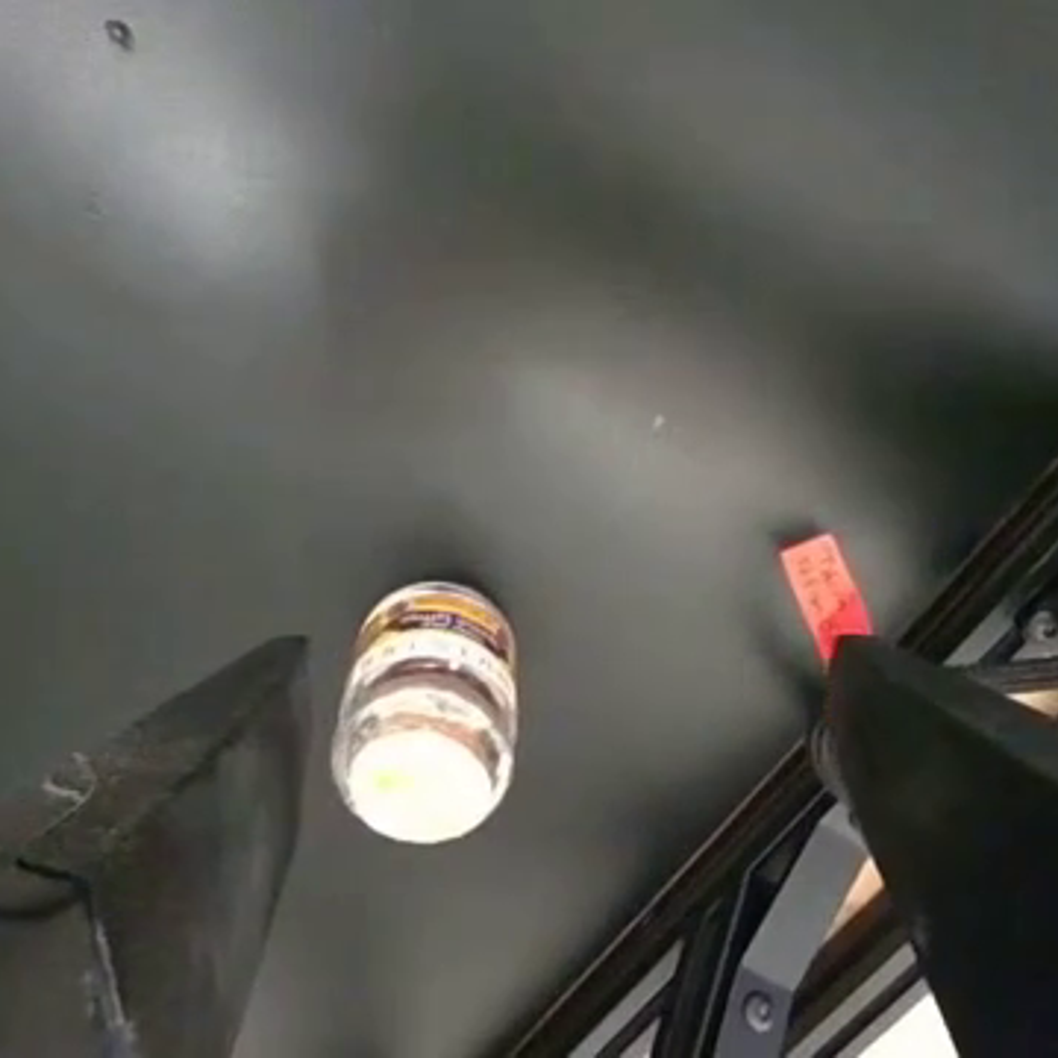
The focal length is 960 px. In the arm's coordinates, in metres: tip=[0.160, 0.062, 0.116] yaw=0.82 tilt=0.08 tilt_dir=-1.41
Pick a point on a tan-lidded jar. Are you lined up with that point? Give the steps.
Tan-lidded jar: pixel (424, 706)
Where the gripper would land: (575, 383)
Error right in the image ≈ -0.031 m
Error up in the image ≈ -0.055 m
Image right, in the arm's axes = (cos(yaw), sin(yaw)) = (cos(0.82), sin(0.82)) = (0.682, 0.731)
Image up, in the arm's axes = (-sin(yaw), cos(yaw)) = (-0.731, 0.682)
Move = error right · image right + error up · image up = -0.031 · (0.682, 0.731) + (-0.055) · (-0.731, 0.682) = (0.019, -0.060) m
New position = tip + move = (0.160, 0.062) + (0.019, -0.060) = (0.179, 0.002) m
Distance to move = √(0.019² + (-0.060)²) = 0.063 m
Lined up (within 0.02 m)? 0.063 ≥ 0.02, so no
